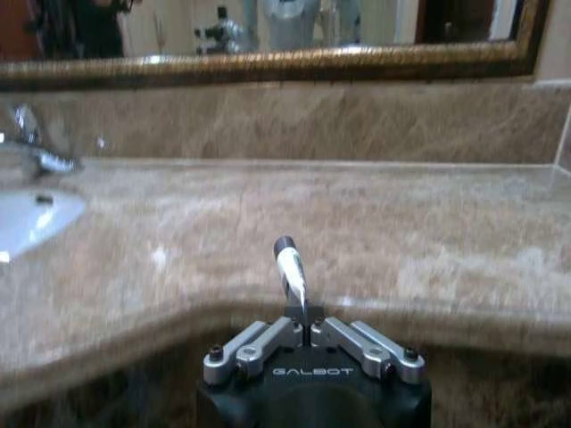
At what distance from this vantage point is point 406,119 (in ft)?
1.97

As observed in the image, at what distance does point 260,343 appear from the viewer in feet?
0.50

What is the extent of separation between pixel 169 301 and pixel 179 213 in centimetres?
19.0

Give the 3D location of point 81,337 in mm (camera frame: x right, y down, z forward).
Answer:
(-205, 88, 287)

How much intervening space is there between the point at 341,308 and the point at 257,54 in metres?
0.46

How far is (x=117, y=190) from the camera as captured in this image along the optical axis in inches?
22.86

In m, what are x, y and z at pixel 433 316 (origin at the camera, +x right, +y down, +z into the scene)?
(0.156, 0.077, 0.308)

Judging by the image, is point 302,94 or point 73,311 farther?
point 302,94

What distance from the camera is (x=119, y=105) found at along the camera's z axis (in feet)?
2.26

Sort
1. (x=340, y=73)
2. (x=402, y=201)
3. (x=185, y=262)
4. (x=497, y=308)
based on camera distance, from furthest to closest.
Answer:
(x=340, y=73), (x=402, y=201), (x=185, y=262), (x=497, y=308)

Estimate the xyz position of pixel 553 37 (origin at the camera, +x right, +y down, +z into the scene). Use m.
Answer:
(0.493, -0.255, 0.534)

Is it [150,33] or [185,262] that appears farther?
[150,33]

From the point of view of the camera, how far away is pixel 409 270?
356 millimetres

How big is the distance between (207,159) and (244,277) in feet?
1.33

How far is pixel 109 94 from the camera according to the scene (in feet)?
2.24

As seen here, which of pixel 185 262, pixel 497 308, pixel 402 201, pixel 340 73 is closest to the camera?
pixel 497 308

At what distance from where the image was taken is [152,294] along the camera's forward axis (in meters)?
0.34

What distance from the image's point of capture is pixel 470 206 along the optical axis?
47.3cm

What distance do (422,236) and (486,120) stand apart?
31.6 cm

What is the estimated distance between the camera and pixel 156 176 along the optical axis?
63.7 centimetres

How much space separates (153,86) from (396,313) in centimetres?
63.2

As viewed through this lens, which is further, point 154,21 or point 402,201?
point 154,21

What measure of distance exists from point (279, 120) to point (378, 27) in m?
0.25
